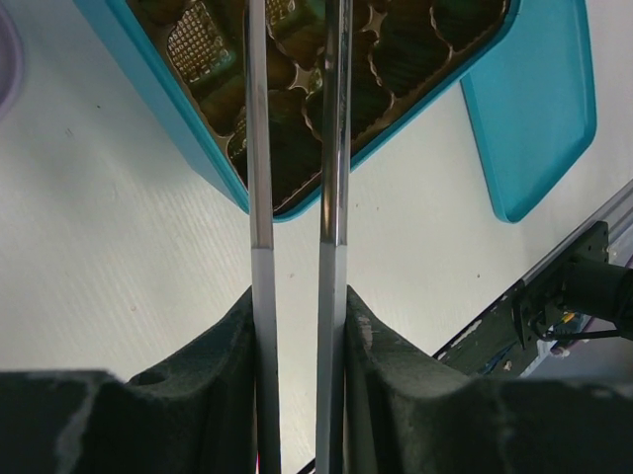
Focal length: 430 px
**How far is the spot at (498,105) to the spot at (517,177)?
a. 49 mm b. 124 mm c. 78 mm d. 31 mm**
c. 78 mm

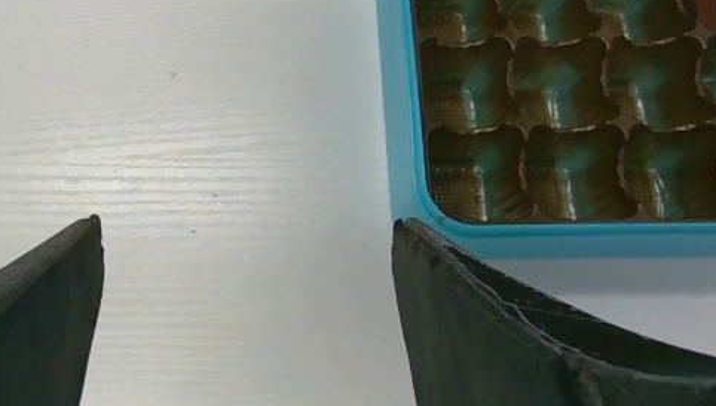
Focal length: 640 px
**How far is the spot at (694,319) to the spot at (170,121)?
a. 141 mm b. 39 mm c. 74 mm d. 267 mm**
d. 267 mm

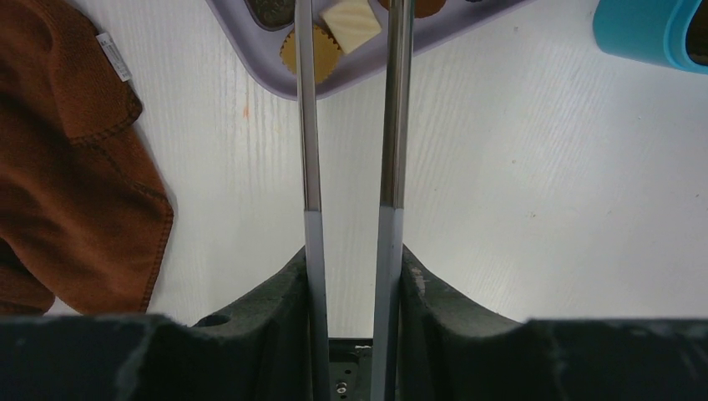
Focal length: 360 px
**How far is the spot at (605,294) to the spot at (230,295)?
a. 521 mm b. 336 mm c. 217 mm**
b. 336 mm

